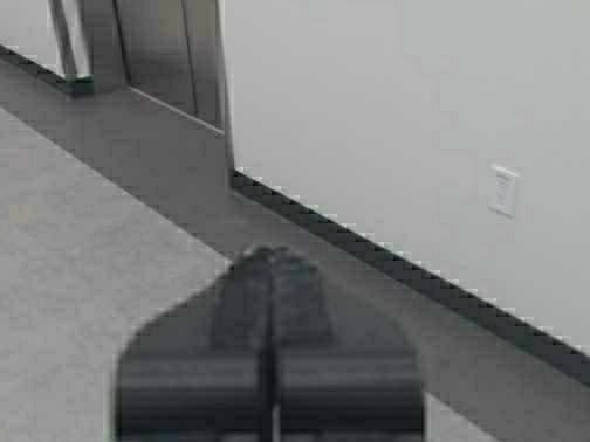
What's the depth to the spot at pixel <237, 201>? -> In this image, the depth of the spot at pixel <237, 201> is roughly 2.384 metres.
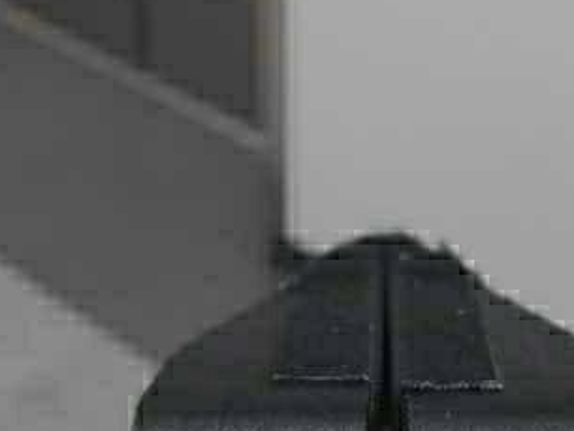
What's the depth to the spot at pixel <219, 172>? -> In this image, the depth of the spot at pixel <219, 172> is roughly 2.098 metres.
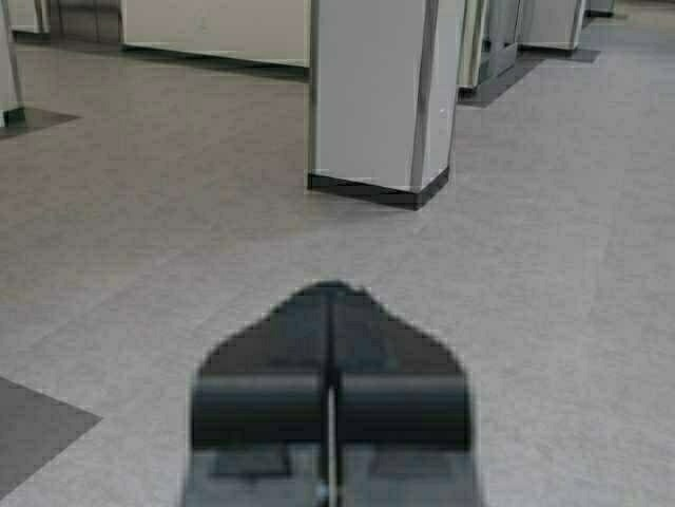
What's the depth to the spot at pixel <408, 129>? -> In this image, the depth of the spot at pixel <408, 129> is roughly 3.164 metres.
